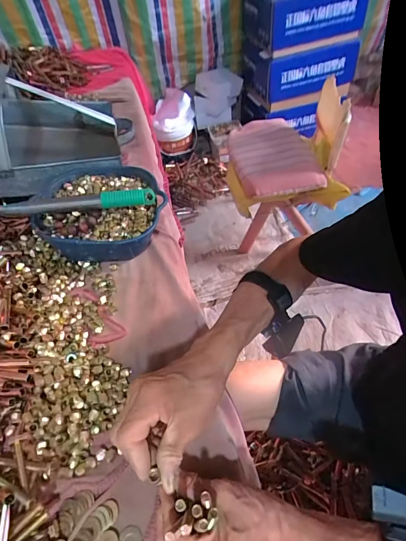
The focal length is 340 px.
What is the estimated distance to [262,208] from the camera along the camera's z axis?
108.5cm

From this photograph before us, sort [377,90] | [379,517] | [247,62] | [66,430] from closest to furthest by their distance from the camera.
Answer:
[379,517] < [66,430] < [247,62] < [377,90]

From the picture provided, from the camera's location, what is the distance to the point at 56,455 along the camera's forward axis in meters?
0.426

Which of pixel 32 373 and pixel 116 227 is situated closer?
pixel 32 373

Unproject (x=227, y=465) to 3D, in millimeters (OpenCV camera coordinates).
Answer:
(30, 238, 419)

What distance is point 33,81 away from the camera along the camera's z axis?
1167 millimetres

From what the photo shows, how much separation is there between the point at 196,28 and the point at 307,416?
64.87 inches

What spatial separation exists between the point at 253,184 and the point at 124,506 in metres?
0.848

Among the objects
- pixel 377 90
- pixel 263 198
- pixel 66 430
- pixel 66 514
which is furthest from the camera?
pixel 377 90

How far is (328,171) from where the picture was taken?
1.001 m

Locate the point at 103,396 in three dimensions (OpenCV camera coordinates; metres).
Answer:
(-0.131, 0.165, 0.450)

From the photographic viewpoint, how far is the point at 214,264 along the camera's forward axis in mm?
1251

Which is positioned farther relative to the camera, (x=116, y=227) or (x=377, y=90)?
(x=377, y=90)

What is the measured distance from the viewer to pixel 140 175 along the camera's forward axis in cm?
67.6

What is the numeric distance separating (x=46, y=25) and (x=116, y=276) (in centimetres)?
120.5

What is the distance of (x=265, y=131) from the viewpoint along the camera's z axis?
48.29 inches

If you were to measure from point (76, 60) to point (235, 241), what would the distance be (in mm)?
926

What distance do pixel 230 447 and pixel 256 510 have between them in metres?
0.099

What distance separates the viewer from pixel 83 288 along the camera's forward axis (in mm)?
601

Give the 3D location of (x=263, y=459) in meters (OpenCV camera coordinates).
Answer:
(0.128, 0.403, 0.730)

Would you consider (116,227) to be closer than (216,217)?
Yes

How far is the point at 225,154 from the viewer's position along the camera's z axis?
5.118ft

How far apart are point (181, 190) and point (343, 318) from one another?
865 mm
